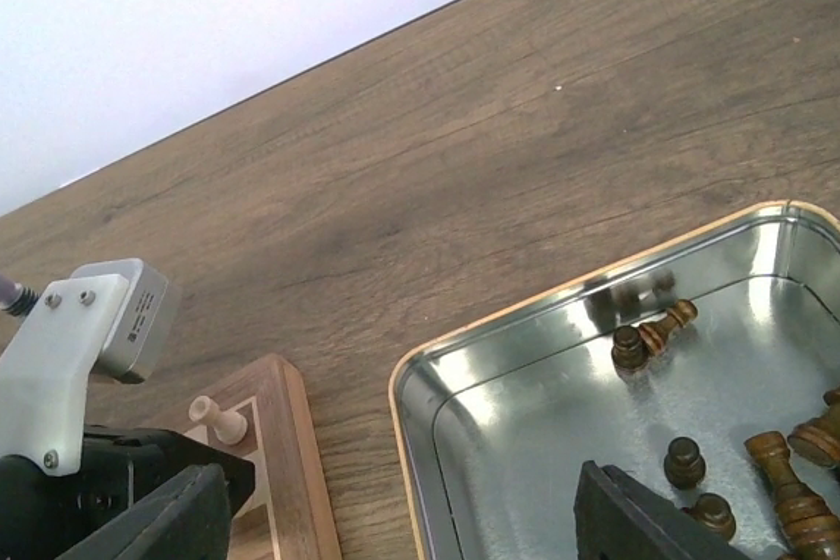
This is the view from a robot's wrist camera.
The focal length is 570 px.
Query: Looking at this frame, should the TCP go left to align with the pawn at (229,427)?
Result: Yes.
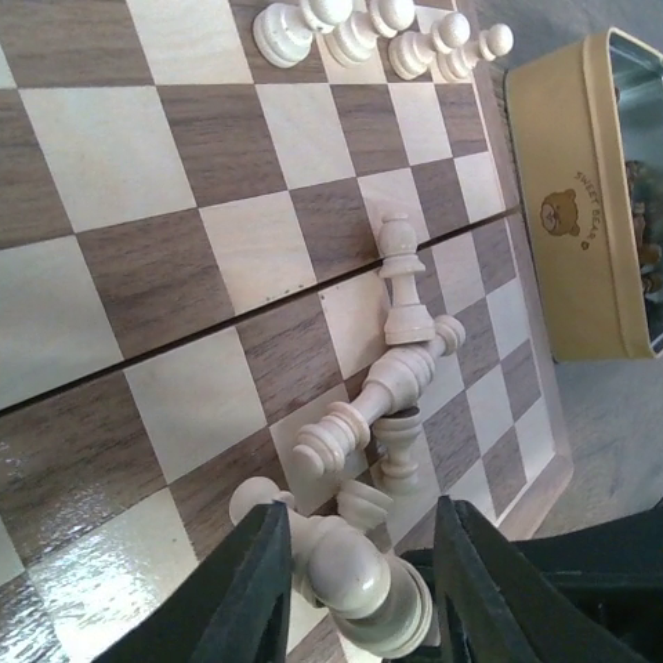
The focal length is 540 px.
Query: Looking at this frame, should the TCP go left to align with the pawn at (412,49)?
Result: No.
